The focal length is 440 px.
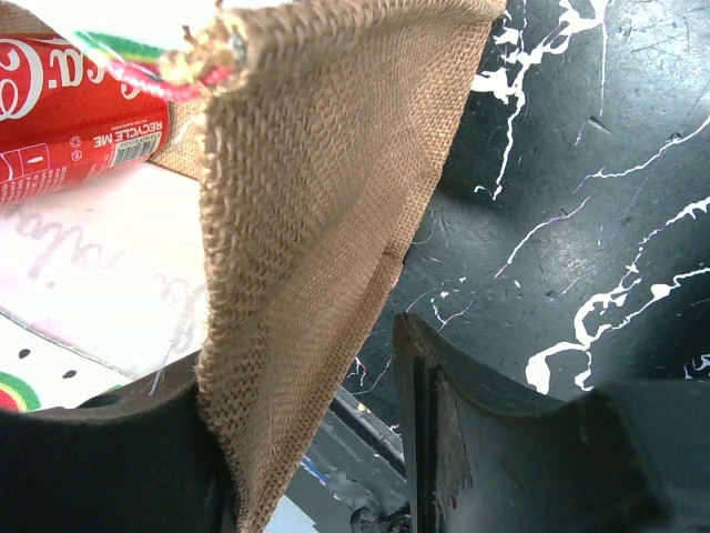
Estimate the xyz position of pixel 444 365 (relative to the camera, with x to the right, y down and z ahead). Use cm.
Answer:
(1.9, 2.0, 9.4)

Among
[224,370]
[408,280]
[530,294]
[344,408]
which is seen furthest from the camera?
[344,408]

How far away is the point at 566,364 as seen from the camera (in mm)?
216

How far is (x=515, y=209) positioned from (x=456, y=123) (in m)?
0.05

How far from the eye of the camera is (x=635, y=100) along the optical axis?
6.18 inches

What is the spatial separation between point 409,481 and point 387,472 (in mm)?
215

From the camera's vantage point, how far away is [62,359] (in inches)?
5.89

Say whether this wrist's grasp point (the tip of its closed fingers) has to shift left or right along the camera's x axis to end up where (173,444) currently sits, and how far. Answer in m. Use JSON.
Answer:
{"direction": "left", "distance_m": 0.019}

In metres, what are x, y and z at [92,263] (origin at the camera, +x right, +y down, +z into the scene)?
(-0.110, -0.003, 0.181)

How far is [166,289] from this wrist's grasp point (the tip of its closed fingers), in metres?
0.08

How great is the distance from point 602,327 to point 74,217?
0.804 feet

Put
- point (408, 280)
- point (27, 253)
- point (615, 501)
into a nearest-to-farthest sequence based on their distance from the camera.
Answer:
point (615, 501)
point (27, 253)
point (408, 280)

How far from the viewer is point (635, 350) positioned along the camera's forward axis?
0.20 metres

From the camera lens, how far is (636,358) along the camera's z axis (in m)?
0.20

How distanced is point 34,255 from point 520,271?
0.21 m

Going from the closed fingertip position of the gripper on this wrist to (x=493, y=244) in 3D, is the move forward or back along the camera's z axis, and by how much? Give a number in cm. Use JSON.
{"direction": "forward", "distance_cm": 5.3}

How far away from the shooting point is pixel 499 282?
209mm

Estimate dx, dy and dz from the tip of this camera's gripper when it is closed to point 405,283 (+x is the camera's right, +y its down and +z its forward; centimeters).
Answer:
(3.4, -1.0, 8.1)

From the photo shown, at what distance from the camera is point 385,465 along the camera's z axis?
30.9 centimetres

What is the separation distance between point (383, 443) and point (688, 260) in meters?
0.21

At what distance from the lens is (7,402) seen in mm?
136

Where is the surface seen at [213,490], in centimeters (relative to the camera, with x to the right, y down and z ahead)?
(-2.7, 4.2, 8.3)

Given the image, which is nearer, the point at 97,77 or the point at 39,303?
the point at 39,303

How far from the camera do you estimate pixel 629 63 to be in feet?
0.50

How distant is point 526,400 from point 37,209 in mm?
208

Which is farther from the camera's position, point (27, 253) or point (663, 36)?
point (27, 253)

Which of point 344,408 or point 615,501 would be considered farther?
point 344,408
